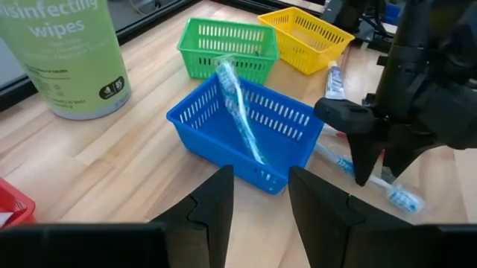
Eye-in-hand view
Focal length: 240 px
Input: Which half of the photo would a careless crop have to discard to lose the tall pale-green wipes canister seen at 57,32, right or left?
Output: left
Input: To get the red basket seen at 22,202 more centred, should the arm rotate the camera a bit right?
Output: no
